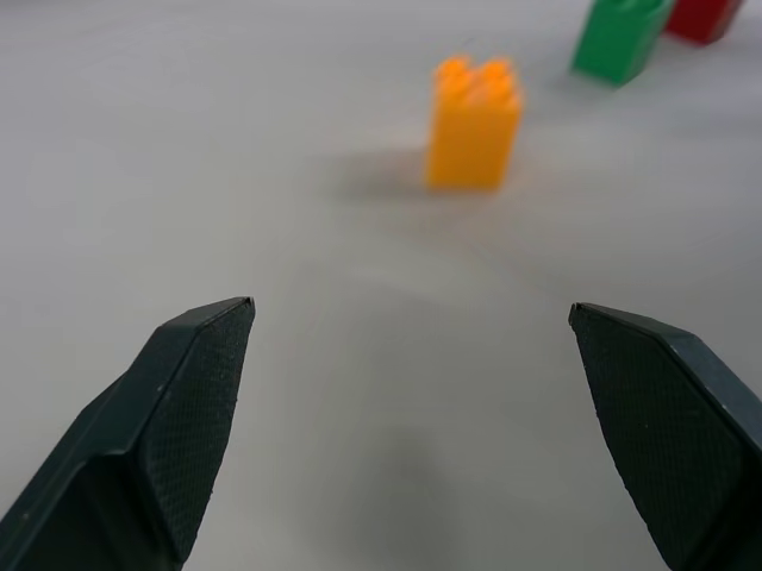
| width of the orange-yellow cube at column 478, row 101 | 3.2cm. |
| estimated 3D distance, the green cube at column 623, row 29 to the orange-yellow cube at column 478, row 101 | 13.1cm. |
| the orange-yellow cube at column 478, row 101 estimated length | 4.9cm. |
